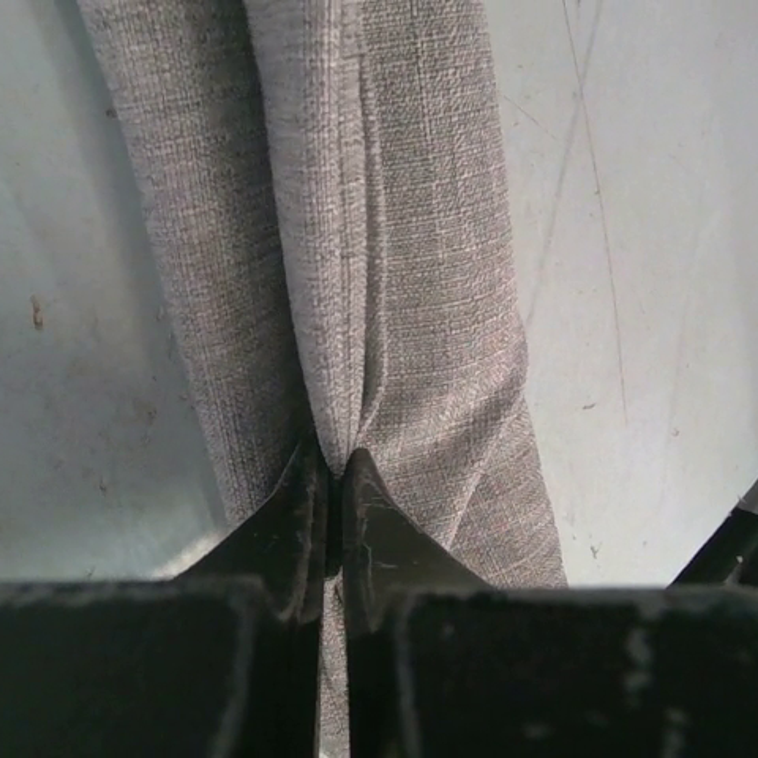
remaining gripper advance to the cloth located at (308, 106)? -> 30 mm.
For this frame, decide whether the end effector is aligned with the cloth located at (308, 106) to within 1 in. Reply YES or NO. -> NO.
